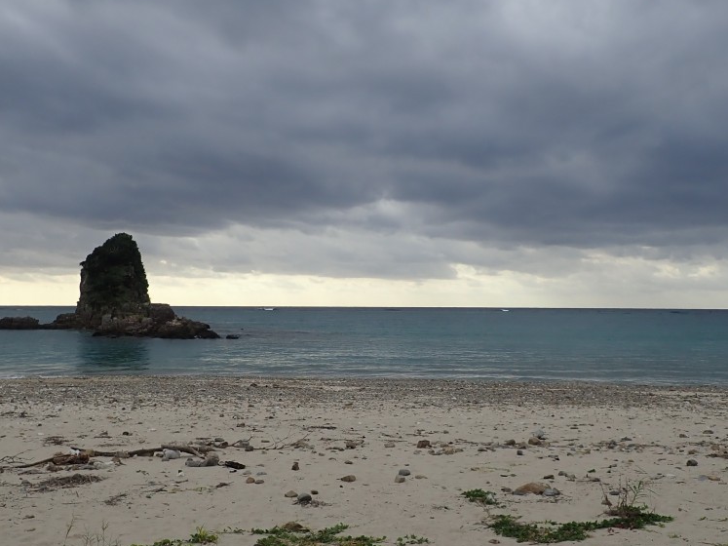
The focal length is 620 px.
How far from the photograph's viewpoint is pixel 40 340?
254 ft

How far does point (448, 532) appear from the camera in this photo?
795cm

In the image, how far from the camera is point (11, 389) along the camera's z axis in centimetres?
2790

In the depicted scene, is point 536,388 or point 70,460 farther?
point 536,388

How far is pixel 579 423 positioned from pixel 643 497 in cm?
877

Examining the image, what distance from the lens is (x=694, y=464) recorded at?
12218 mm

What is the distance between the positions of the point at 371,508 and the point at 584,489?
3741 mm

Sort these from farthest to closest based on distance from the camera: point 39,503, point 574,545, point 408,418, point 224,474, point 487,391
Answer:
point 487,391
point 408,418
point 224,474
point 39,503
point 574,545

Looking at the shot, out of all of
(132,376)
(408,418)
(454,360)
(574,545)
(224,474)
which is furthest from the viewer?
(454,360)

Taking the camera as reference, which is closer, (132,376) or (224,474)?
(224,474)

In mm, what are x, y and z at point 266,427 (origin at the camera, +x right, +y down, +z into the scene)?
(-2667, 4253, 16484)

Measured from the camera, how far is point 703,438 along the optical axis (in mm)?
15879

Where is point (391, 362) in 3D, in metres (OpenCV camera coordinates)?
(2.15, 7.29, 49.24)

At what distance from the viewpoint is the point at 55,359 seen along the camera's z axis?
2027 inches

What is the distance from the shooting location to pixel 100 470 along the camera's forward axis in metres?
11.0

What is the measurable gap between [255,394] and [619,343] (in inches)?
2468

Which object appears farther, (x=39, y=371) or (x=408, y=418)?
(x=39, y=371)

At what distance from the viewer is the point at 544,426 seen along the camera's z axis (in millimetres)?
17497

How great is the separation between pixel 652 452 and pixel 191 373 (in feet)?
105

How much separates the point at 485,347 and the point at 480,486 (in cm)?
5799

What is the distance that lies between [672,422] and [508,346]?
5168 centimetres

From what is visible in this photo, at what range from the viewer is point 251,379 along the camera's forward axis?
3533 centimetres

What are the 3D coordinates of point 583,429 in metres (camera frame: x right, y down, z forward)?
(6.02, 4.35, 16.99)
